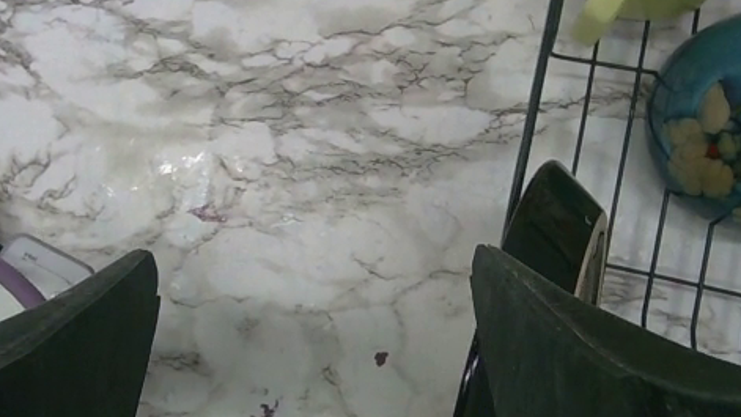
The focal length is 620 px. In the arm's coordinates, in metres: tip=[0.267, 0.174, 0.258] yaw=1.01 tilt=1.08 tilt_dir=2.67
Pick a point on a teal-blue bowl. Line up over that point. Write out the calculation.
Teal-blue bowl: at (740, 115)
Spot straight below the gripper: (398, 290)
Offset right in the image ~ 0.171 m
Offset up in the image ~ 0.074 m
Image right, in the arm's axes = (cos(yaw), sin(yaw)) = (cos(1.01), sin(1.01)) = (0.532, 0.847)
Image up, in the arm's axes = (-sin(yaw), cos(yaw)) = (-0.847, 0.532)
Move = offset right * image right + offset up * image up = 0.171 * (0.532, 0.847) + 0.074 * (-0.847, 0.532) = (0.028, 0.184) m
Target = tip + move = (0.267, 0.174) + (0.028, 0.184) = (0.295, 0.358) m
Distance to move = sqrt(0.028**2 + 0.184**2) = 0.186 m
Lined up to begin with (within 0.02 m)? 0.186 >= 0.02, so no
